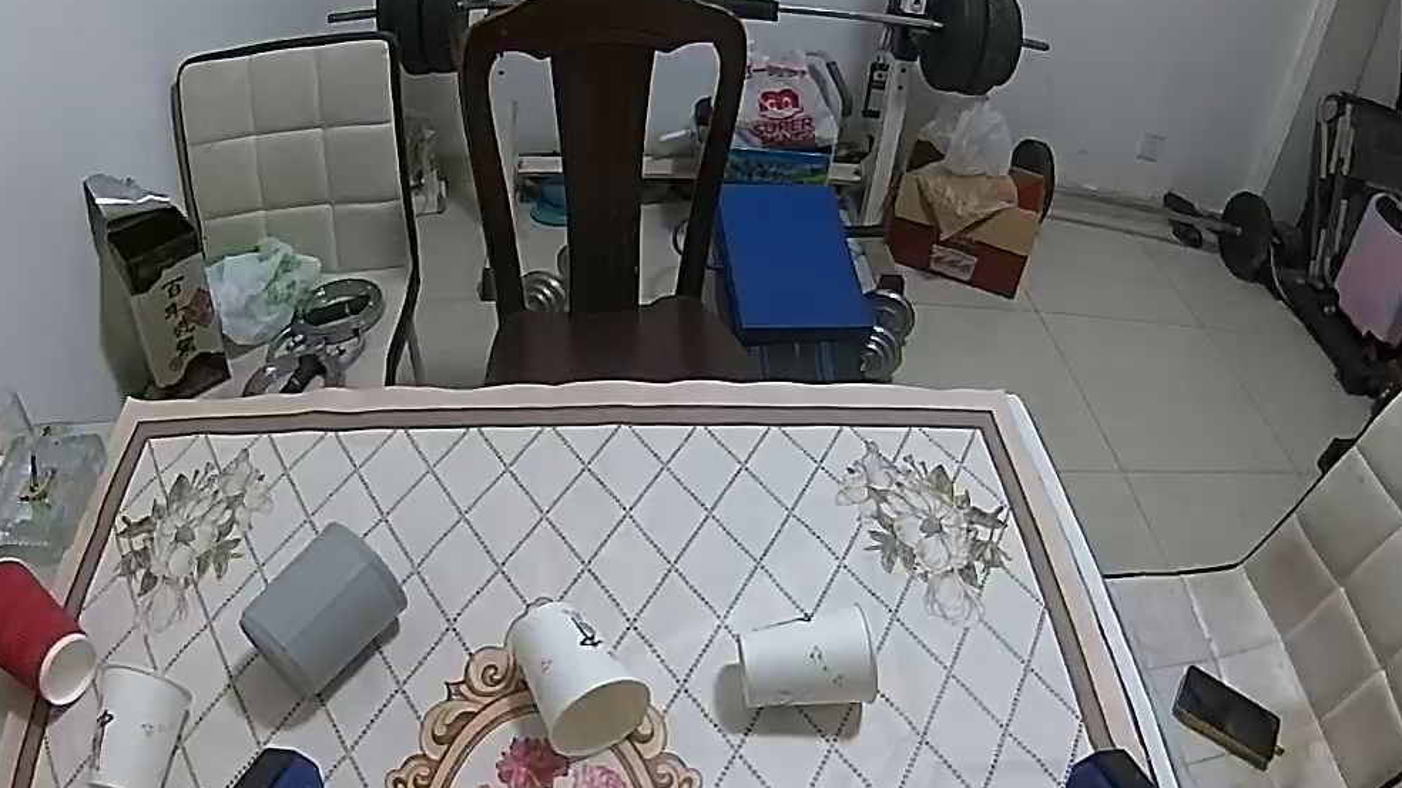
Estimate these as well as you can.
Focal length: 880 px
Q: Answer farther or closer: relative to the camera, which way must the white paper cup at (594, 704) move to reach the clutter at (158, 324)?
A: farther
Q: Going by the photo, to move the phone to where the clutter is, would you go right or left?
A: left
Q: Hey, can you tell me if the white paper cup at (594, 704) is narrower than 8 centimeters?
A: yes
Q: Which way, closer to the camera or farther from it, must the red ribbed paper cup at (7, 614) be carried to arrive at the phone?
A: farther
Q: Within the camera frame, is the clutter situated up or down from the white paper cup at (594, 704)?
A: up
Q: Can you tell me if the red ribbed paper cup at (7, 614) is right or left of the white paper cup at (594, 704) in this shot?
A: left
